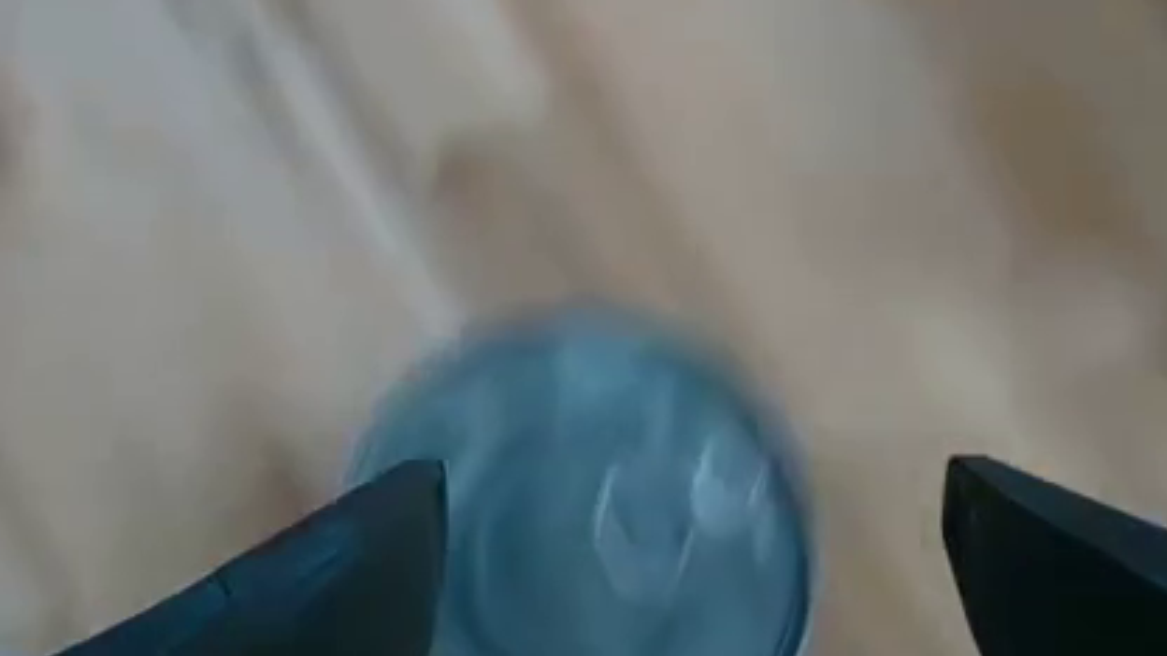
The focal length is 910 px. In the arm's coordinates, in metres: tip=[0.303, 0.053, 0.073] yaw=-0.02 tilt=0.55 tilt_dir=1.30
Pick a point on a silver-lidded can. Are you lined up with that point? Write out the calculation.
Silver-lidded can: at (626, 576)
Where the gripper would land: (613, 494)
Offset right in the picture ≈ 0.002 m
Offset up in the picture ≈ -0.017 m
Picture right, in the arm's axes = (cos(yaw), sin(yaw)) = (cos(-0.02), sin(-0.02)) = (1.000, -0.020)
Picture up, in the arm's axes = (-sin(yaw), cos(yaw)) = (0.020, 1.000)
Move = offset right * picture right + offset up * picture up = 0.002 * (1.000, -0.020) + (-0.017) * (0.020, 1.000) = (0.002, -0.017) m
Target = tip + move = (0.303, 0.053) + (0.002, -0.017) = (0.305, 0.036) m
Distance to move = sqrt(0.002^2 + (-0.017)^2) = 0.017 m
Lined up (within 0.02 m)? 0.017 < 0.02, so yes
